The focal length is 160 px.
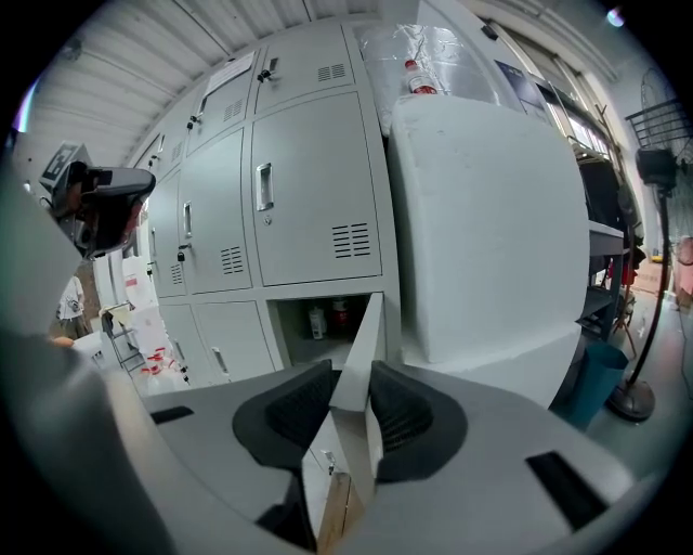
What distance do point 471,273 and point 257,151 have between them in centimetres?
51.3

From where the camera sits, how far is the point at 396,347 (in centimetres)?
32.8

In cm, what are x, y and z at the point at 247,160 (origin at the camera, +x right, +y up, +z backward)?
(-24.3, 28.5, -29.9)

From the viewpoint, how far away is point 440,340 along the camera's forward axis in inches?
10.58

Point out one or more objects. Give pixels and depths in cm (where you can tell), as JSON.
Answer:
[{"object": "grey locker door", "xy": [366, 348]}, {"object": "big white block", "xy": [488, 216], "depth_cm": 21.3}]

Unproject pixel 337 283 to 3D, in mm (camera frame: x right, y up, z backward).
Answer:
(-25, -5, -321)

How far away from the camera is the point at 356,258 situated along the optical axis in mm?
309

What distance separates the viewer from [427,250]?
24.5cm

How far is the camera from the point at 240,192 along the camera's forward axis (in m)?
0.316

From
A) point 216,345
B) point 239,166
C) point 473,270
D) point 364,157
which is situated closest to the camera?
point 473,270

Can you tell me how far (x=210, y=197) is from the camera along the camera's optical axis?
32.8 cm

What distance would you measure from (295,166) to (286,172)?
2.3 centimetres

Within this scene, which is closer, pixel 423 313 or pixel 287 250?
pixel 423 313

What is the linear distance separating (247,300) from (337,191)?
0.324 meters

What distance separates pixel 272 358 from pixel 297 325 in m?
0.179

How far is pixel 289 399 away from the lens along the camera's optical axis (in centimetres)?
6.6

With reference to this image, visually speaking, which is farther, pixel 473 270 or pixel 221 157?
pixel 221 157

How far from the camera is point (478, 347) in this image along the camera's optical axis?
26.2cm
